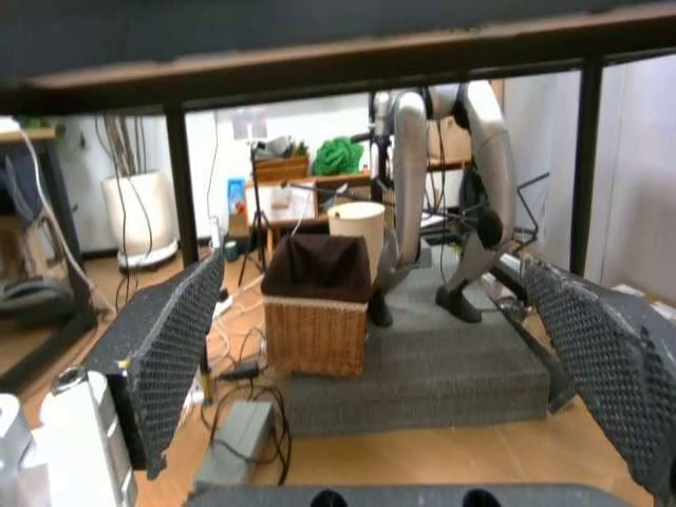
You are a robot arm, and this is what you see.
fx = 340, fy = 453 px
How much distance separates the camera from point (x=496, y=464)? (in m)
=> 0.896
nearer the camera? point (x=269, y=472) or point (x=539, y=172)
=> point (x=269, y=472)
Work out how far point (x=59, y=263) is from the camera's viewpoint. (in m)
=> 2.126
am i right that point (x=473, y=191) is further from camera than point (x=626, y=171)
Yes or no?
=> yes
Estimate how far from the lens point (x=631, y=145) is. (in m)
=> 1.137
